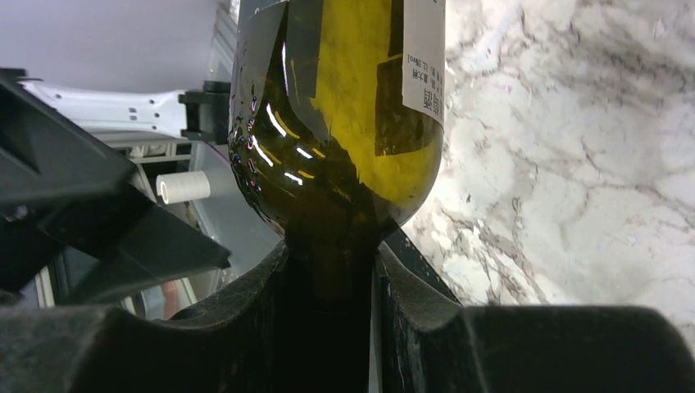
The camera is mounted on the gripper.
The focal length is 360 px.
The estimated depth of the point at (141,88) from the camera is 728 mm.
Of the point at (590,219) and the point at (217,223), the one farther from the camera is the point at (217,223).
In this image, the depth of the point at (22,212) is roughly 184 mm.
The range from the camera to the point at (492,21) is 302 mm.
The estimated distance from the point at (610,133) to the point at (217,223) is 851 mm.
